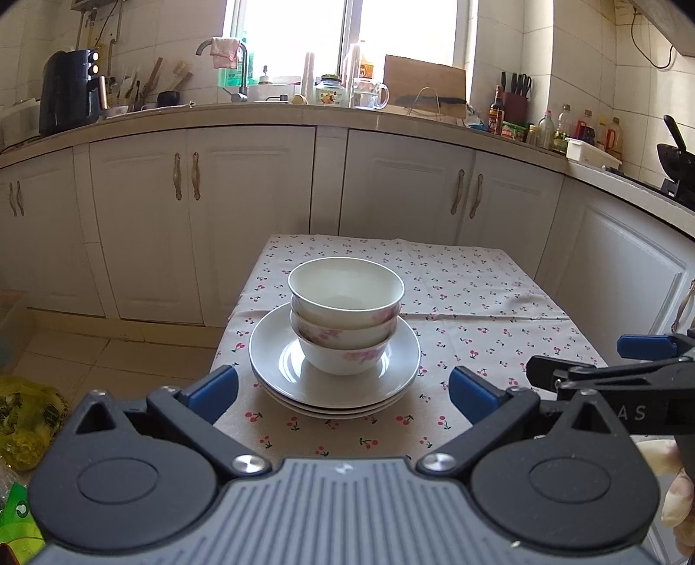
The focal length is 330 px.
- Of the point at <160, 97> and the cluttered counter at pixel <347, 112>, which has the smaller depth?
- Closer: the cluttered counter at pixel <347, 112>
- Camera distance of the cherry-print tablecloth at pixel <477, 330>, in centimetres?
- Estimated at 44.2 centimetres.
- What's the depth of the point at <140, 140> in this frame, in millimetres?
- Its depth is about 727 millimetres.
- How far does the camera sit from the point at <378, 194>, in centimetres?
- 88.8 centimetres or so.
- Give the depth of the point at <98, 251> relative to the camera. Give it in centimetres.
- It's roughly 88.9 centimetres from the lens.
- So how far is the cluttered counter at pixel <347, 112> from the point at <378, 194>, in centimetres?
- Roughly 25.5 centimetres.
